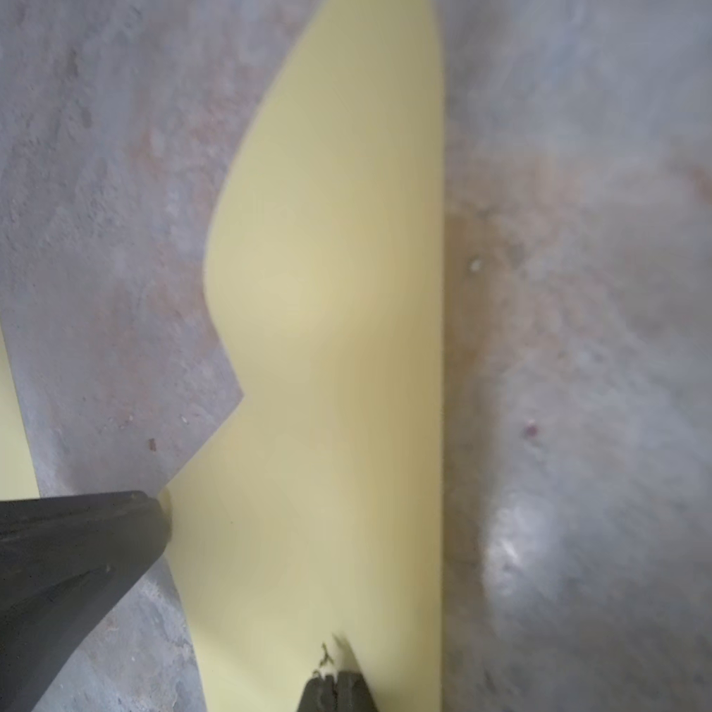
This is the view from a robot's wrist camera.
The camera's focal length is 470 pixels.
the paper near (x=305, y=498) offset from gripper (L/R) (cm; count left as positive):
0.7
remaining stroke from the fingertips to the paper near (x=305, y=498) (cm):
1.8
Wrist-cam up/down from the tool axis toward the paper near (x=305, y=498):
up
